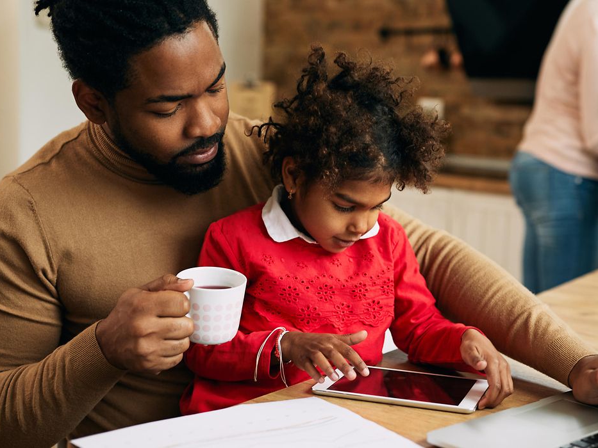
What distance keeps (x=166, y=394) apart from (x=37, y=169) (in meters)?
0.38

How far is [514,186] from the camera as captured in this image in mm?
2901

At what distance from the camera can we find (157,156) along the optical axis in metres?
1.17

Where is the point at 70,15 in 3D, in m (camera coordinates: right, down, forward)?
(-0.31, -0.28, 1.14)

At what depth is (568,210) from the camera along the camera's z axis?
273cm

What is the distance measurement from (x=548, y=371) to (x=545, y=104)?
1870 millimetres

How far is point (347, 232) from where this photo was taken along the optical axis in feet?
3.92

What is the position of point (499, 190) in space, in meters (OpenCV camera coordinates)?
(0.85, -0.14, 3.40)

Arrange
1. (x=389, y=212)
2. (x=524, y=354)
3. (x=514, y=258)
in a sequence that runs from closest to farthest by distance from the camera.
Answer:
(x=524, y=354)
(x=389, y=212)
(x=514, y=258)

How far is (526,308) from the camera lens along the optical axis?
117cm

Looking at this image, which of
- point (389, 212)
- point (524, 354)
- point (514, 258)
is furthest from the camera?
point (514, 258)

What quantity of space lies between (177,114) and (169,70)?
64 mm

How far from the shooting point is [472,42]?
142 inches

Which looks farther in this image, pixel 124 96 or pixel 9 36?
pixel 9 36

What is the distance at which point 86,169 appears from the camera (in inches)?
48.9

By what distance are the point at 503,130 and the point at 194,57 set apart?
2.90 m

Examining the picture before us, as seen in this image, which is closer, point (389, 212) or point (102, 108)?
point (102, 108)

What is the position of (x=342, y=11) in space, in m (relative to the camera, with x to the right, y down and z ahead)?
(0.23, -1.11, 4.29)

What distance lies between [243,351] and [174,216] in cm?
29

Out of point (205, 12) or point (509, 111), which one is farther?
point (509, 111)

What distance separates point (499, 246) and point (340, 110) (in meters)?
2.44

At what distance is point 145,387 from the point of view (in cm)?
124

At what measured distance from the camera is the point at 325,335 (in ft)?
3.29
